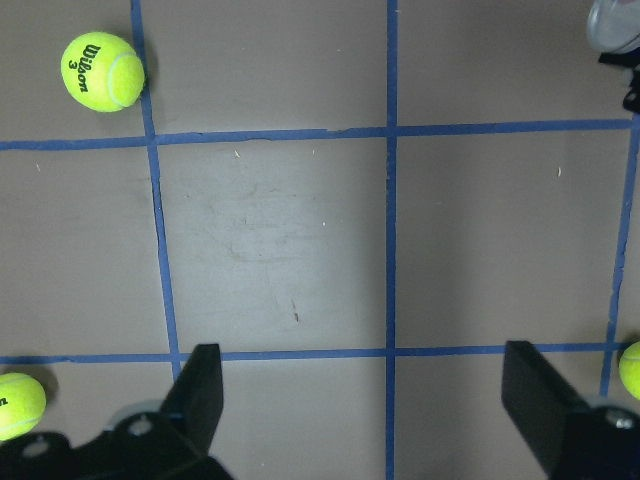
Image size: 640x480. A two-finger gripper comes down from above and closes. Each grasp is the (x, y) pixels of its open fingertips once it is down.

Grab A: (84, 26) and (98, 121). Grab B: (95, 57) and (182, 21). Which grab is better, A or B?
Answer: A

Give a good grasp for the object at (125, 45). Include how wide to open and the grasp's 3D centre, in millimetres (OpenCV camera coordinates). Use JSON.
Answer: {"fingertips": [[101, 123], [112, 22]], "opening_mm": 88, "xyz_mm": [-199, -148, 420]}

